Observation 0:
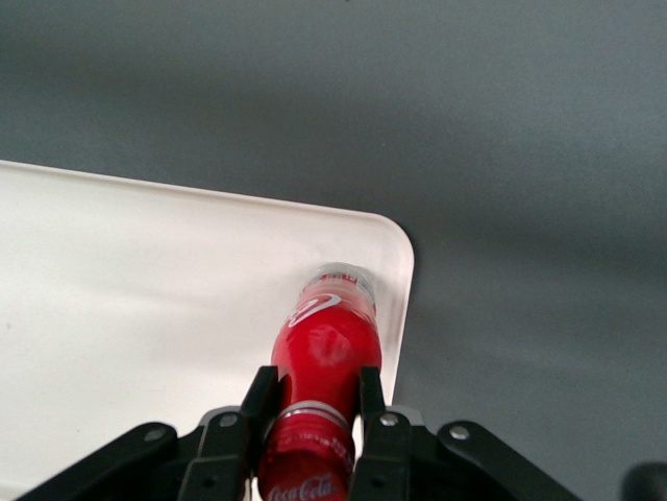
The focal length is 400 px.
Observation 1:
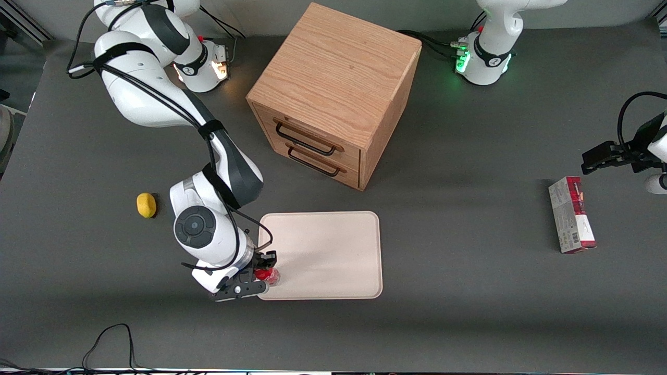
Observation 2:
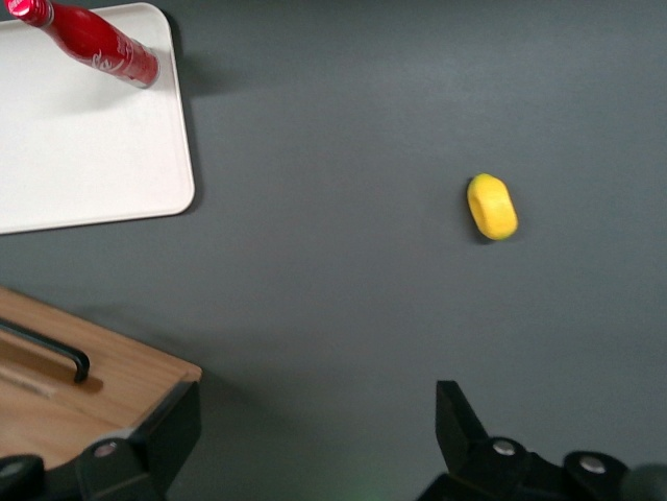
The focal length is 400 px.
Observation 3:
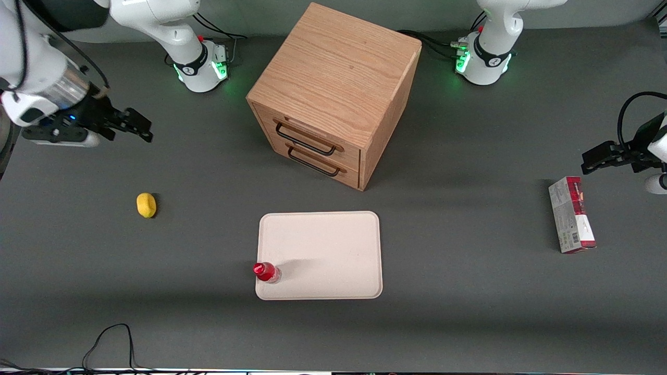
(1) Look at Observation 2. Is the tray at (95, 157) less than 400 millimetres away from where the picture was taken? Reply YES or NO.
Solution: NO.
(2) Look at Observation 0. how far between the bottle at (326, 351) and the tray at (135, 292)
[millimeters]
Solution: About 225 millimetres.
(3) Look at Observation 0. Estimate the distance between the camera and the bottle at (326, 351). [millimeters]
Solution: About 150 millimetres.
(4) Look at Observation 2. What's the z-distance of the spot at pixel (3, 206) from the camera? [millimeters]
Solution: About 562 millimetres.
